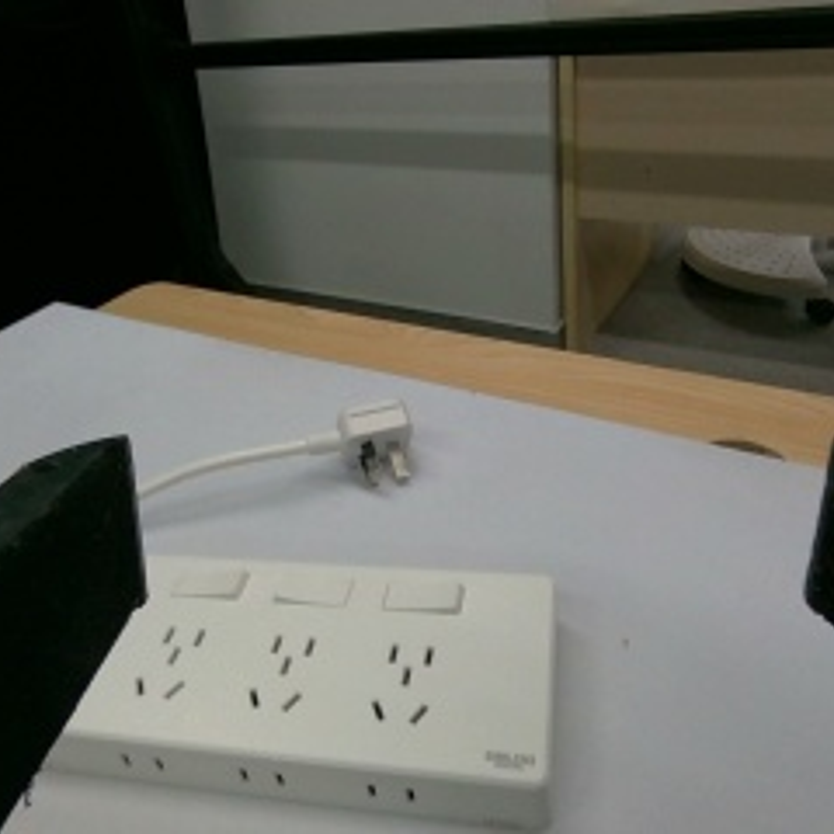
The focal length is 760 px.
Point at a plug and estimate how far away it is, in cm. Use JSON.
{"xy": [373, 425], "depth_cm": 37.4}
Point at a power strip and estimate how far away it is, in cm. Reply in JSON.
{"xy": [331, 686], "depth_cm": 25.6}
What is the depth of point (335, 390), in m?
0.467
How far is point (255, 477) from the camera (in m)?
0.401
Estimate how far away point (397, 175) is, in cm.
161.1
